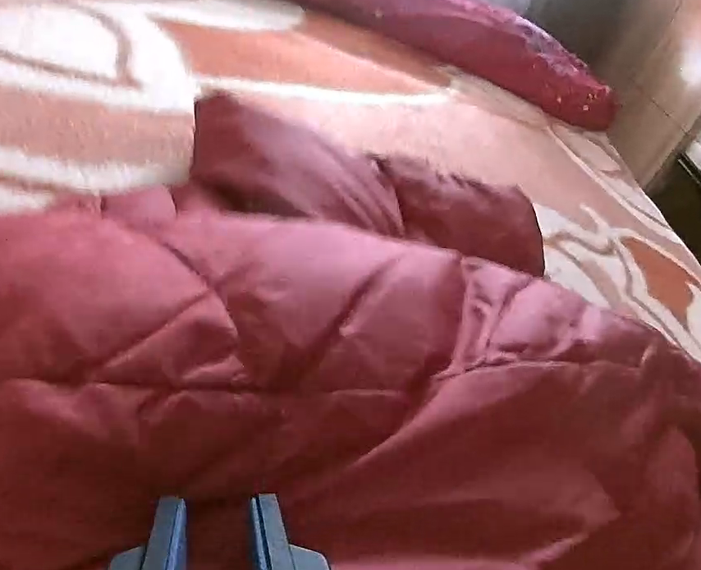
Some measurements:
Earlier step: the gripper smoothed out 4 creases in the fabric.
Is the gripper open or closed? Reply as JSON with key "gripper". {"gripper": "open"}
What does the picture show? A shiny dark red quilted item lies on a patterned orange and cream blanket, with a gripper's two jaws in front of it.
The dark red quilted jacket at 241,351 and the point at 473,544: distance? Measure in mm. 84 mm
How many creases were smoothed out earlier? 4 creases
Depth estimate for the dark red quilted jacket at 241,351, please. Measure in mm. 127 mm
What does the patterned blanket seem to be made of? Soft, fleecy fabric
